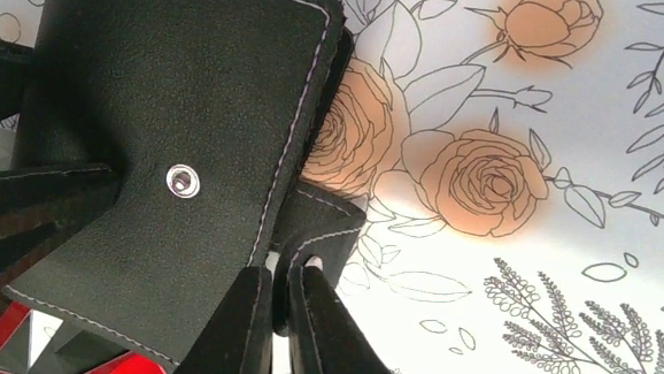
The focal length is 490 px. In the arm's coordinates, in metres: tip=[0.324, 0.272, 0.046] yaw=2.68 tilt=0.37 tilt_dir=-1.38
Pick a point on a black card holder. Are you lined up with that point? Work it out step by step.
Black card holder: pixel (192, 47)
Where the gripper would land: (317, 232)
Error right in the image ≈ -0.025 m
Error up in the image ≈ 0.047 m
Image right, in the arm's axes = (cos(yaw), sin(yaw)) = (cos(2.68), sin(2.68)) = (-0.895, 0.445)
Image up, in the arm's axes = (-sin(yaw), cos(yaw)) = (-0.445, -0.895)
Move = error right × image right + error up × image up = -0.025 × (-0.895, 0.445) + 0.047 × (-0.445, -0.895) = (0.001, -0.053) m
Goal = tip + move = (0.324, 0.272) + (0.001, -0.053) = (0.325, 0.219) m
Distance to move = √(0.001² + (-0.053)²) = 0.053 m
Lined up (within 0.02 m)? 0.053 ≥ 0.02, so no
